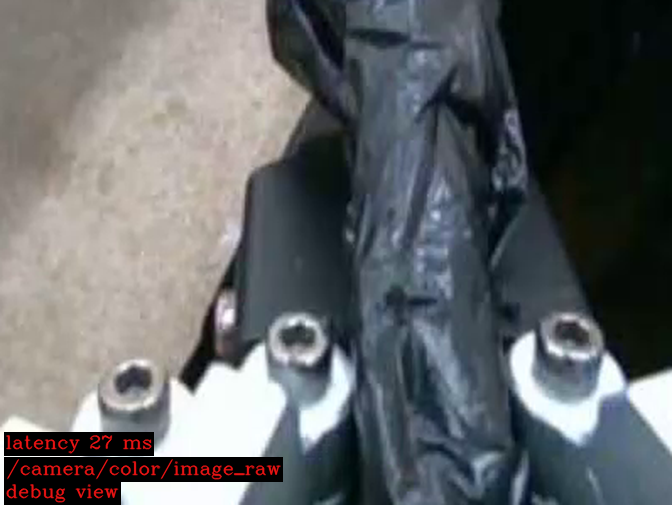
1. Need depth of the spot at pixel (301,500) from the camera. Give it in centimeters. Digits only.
8.9
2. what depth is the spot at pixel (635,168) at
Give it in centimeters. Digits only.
21.1
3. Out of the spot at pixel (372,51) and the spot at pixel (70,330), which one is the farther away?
spot at pixel (70,330)
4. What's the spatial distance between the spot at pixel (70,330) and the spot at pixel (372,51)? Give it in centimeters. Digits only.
48.7
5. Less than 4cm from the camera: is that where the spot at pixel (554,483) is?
No.
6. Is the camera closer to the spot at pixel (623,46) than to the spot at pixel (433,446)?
No.
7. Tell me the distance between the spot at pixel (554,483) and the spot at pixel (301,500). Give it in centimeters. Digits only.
2.7
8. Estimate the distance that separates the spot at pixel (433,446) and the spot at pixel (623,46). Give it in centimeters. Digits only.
13.5
